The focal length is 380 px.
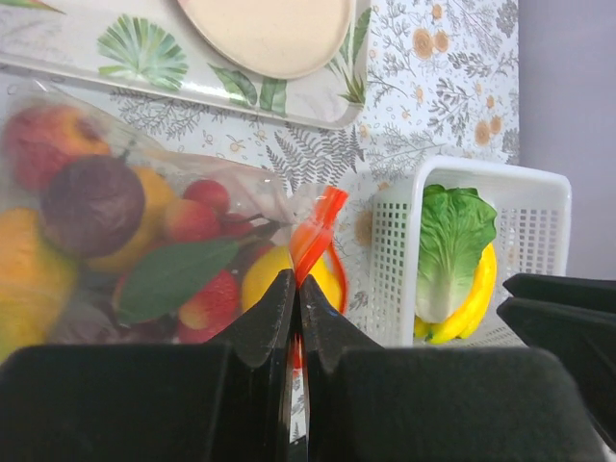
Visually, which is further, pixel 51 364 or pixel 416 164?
pixel 416 164

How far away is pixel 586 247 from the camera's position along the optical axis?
639 millimetres

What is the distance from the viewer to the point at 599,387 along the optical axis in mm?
178

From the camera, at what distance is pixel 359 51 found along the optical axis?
43.7 cm

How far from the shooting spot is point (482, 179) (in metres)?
0.47

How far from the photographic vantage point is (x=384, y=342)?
1.441 feet

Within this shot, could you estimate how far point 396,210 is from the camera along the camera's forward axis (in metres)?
0.41

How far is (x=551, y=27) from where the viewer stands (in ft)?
2.04

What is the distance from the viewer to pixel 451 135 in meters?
0.56

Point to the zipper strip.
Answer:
(323, 217)

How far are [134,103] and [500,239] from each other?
0.57m

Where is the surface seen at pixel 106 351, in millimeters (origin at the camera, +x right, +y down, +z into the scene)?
(-17, 10, 33)

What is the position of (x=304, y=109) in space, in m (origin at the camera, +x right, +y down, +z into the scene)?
(0.005, -0.137, 0.412)

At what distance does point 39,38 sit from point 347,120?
11.72 inches

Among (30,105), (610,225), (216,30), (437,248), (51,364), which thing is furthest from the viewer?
(610,225)

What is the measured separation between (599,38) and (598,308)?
23.57 inches

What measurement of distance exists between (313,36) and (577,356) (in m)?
0.36

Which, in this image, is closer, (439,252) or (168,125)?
(168,125)
